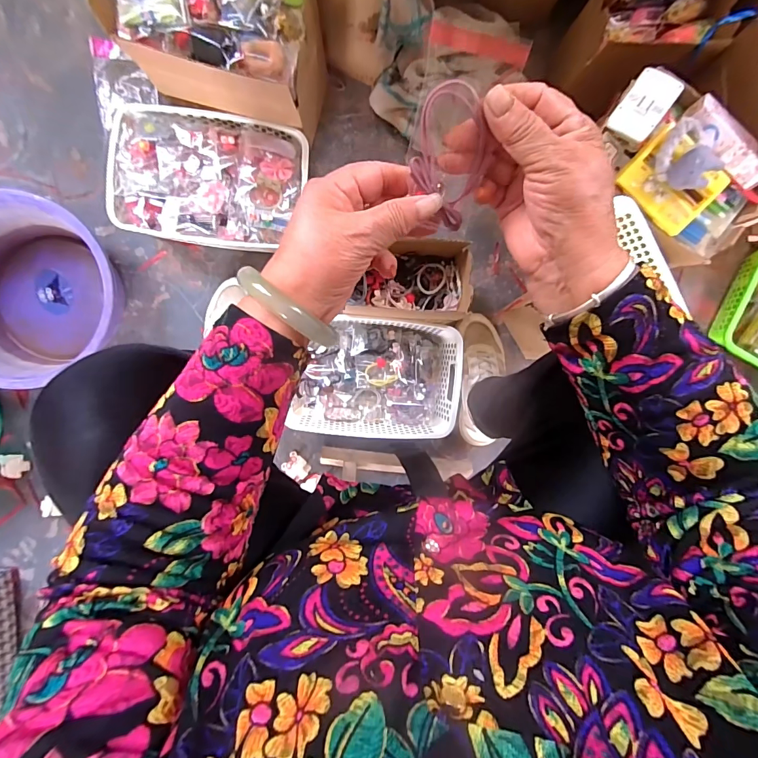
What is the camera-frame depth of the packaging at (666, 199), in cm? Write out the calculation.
Edge pixels: (640, 148), (702, 211)
Physical size across the view ≈ 11.6 cm
Size in the image = sqrt((702 - 640)^2 + (211 - 148)^2) = 88 px
Focal length ≈ 410 px
Depth = focal length * physical size / size in the image = 410 * 11.6 / 88 = 54.0 cm
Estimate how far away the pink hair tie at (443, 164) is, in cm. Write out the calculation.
Edge pixels: (475, 90), (442, 222)
Physical size across the view ≈ 8.5 cm
Size in the image = sqrt((475 - 442)^2 + (222 - 90)^2) = 136 px
Depth = focal length * physical size / size in the image = 410 * 8.5 / 136 = 25.6 cm
